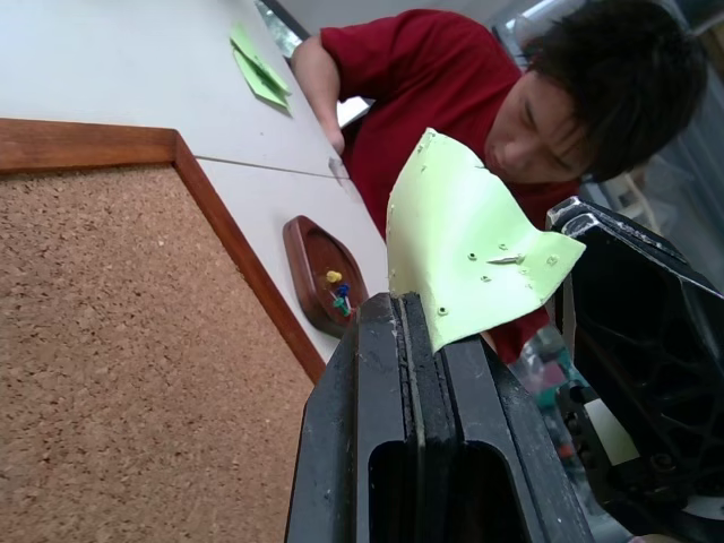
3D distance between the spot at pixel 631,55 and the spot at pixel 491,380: 54.4 cm
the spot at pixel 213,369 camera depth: 17.4 cm
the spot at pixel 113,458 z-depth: 12.3 cm
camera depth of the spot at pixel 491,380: 6.5 cm
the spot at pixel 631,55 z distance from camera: 46.9 cm
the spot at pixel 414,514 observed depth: 6.1 cm
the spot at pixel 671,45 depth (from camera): 46.3 cm
